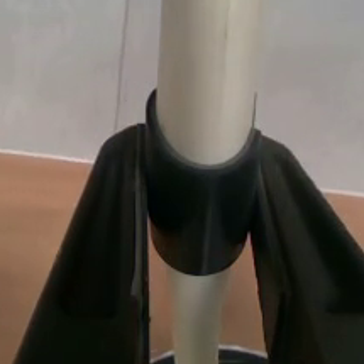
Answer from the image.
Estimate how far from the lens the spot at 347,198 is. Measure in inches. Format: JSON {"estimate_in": 33.5}
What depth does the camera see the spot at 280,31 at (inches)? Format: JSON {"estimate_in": 27.4}
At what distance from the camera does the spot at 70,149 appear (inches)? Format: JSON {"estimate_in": 31.3}
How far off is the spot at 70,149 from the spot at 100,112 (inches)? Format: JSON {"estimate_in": 3.0}
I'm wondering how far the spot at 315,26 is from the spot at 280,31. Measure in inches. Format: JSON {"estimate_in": 1.8}
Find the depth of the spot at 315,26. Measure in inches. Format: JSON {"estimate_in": 27.4}
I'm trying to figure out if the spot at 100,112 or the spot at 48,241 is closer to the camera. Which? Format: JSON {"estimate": "spot at 48,241"}
